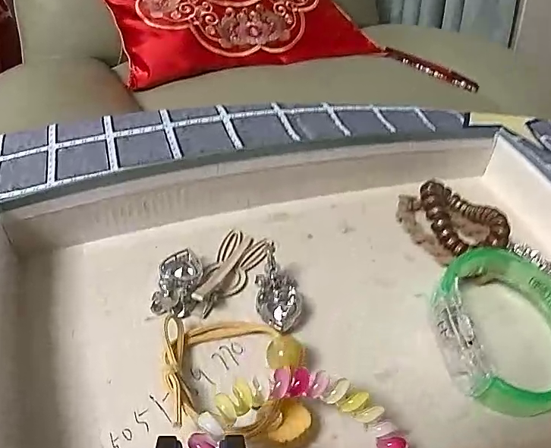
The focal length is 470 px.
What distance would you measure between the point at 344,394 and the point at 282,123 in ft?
0.711

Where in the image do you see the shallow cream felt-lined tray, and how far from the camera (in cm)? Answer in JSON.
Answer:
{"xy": [76, 296], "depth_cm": 18.2}

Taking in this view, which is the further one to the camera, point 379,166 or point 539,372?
point 379,166

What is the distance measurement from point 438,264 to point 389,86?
1.572 feet

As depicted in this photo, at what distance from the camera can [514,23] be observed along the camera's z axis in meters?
0.908

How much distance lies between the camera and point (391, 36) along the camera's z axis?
86.4cm

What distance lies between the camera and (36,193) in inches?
7.49

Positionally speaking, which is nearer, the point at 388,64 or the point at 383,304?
the point at 383,304

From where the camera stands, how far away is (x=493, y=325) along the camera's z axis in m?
0.190

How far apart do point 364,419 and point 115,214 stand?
14.0cm

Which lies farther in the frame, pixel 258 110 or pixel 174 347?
pixel 258 110

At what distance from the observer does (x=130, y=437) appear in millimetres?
136

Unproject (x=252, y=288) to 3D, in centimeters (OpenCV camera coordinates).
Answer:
(-1.0, 2.7, 19.3)

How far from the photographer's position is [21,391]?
14.0cm

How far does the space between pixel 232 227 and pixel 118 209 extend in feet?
0.178

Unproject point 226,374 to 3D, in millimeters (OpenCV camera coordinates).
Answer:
(-17, 53, 159)

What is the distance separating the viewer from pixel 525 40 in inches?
36.50

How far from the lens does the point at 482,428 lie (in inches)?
5.92
